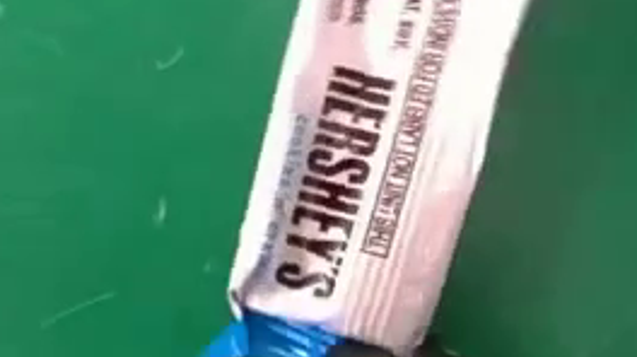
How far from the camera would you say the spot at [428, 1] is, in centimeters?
Maybe 10.6 cm.
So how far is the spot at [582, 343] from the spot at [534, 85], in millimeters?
Around 37 mm.
